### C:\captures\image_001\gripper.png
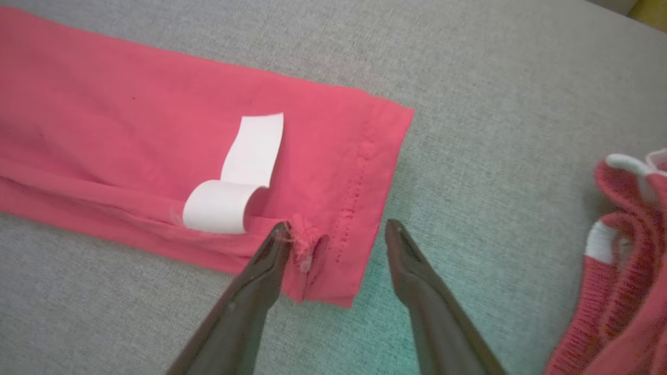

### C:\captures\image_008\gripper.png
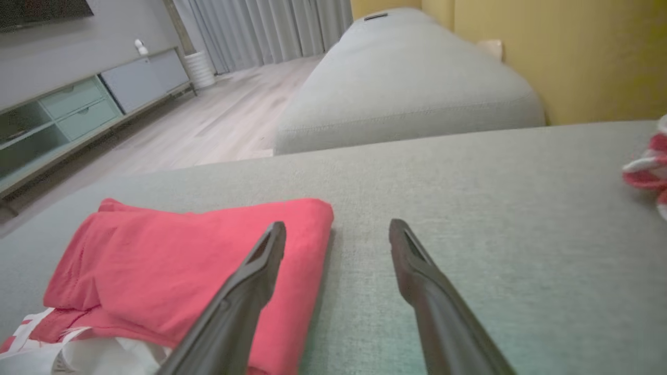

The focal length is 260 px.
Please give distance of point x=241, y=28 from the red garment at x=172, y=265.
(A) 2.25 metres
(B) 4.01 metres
B

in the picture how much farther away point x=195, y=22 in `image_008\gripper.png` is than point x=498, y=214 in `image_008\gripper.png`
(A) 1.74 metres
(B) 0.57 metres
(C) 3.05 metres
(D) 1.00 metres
C

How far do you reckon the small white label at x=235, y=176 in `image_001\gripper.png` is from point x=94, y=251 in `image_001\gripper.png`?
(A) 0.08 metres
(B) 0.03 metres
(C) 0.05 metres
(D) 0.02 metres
A

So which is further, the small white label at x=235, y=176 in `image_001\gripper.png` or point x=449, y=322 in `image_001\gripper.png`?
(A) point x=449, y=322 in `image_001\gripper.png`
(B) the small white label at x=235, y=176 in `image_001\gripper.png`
B

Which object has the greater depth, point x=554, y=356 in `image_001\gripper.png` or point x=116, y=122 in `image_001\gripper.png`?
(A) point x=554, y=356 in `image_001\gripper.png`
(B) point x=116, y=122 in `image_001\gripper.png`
B

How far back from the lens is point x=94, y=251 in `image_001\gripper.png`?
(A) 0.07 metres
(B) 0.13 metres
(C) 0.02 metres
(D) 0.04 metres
B

